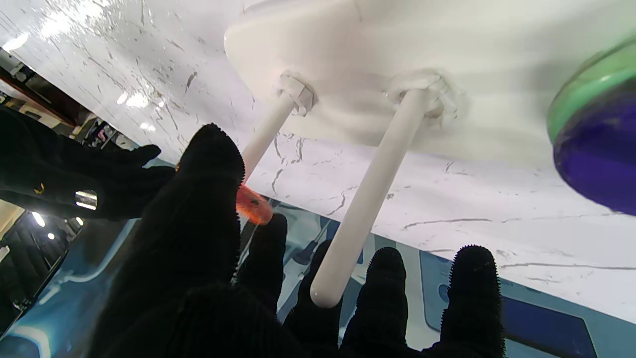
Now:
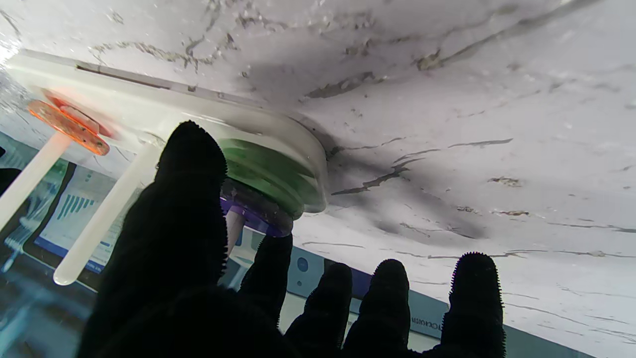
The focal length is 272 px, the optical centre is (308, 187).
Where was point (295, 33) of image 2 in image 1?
out of view
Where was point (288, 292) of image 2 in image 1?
[430, 327]
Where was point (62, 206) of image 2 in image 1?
hidden
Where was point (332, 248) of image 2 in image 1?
[586, 274]
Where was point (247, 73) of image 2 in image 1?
out of view
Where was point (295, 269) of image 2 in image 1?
[436, 298]
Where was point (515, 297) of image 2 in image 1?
out of view
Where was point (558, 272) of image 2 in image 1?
out of view
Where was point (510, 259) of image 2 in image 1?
out of view
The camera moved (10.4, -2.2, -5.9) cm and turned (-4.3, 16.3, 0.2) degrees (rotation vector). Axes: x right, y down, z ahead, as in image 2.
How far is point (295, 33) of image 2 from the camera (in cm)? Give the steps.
Same point in image 1: out of view, so can't triangulate
Depth ≈ 7.2 cm
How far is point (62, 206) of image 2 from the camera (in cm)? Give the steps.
Same point in image 1: hidden, so can't triangulate
Depth ≈ 79.3 cm
